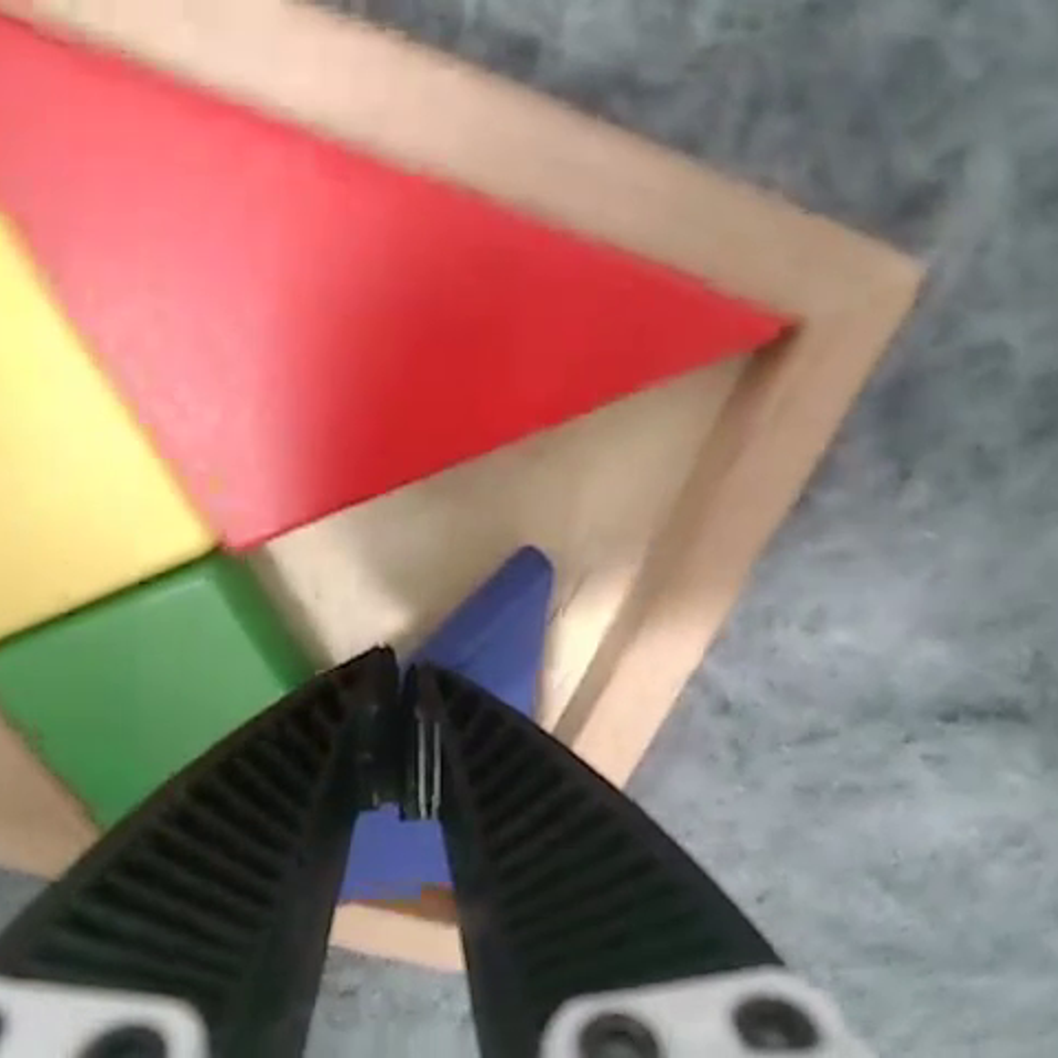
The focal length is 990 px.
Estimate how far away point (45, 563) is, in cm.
11.7
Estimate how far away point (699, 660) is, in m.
0.13
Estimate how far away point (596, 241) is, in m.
0.10
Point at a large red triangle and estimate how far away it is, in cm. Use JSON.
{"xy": [320, 320], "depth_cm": 10.4}
